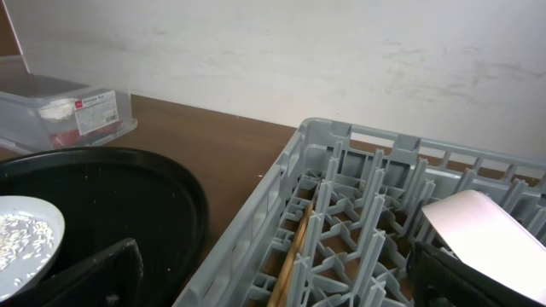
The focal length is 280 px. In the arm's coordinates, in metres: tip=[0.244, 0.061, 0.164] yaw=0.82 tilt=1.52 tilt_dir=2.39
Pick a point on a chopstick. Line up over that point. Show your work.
Chopstick: at (281, 286)
Where the gripper would land: below the image
Error right in the image ≈ 0.021 m
Error up in the image ≈ 0.099 m
Image right, in the arm's axes = (cos(yaw), sin(yaw)) = (cos(0.82), sin(0.82)) = (0.682, 0.731)
Image up, in the arm's axes = (-sin(yaw), cos(yaw)) = (-0.731, 0.682)
Move = error right * image right + error up * image up = 0.021 * (0.682, 0.731) + 0.099 * (-0.731, 0.682) = (-0.058, 0.083) m
Goal = tip + move = (0.244, 0.061) + (-0.058, 0.083) = (0.186, 0.144) m
Length of the move = sqrt((-0.058)^2 + 0.083^2) = 0.101 m
Already lined up (within 0.02 m)? 0.101 >= 0.02, so no
